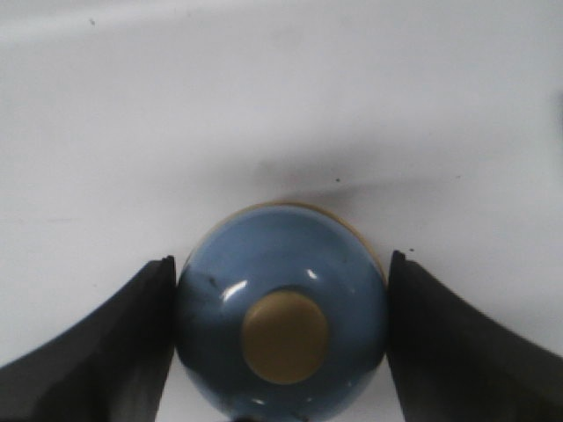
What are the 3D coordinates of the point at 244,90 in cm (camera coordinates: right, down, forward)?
(-1.5, -4.0, 17.2)

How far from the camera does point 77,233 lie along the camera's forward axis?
0.168 metres

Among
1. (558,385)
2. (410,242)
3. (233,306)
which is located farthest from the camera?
(410,242)

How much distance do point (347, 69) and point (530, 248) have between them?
0.330ft

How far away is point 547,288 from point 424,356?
10.6 centimetres

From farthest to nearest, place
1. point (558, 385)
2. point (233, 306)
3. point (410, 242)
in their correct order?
point (410, 242), point (233, 306), point (558, 385)

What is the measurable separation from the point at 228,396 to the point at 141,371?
2.0 cm

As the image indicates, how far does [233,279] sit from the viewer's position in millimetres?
96

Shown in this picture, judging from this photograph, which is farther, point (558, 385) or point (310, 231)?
point (310, 231)

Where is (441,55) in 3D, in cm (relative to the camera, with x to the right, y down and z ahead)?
(6.4, -5.4, 17.4)

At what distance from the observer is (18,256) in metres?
0.166

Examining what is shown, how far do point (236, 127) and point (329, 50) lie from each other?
0.159 ft

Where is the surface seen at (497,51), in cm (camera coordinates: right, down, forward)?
(8.6, -5.6, 17.4)

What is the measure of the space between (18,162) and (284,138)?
0.104 metres

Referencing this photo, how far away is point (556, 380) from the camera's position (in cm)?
6.5

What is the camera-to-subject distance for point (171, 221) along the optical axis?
169 mm

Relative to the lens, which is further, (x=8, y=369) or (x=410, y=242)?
(x=410, y=242)

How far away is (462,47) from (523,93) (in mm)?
31

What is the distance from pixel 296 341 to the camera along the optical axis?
0.299ft

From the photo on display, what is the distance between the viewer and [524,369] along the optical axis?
68mm

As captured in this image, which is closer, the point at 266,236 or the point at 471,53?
the point at 266,236

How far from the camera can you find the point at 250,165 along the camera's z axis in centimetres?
17.0

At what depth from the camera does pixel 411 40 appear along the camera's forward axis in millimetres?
174
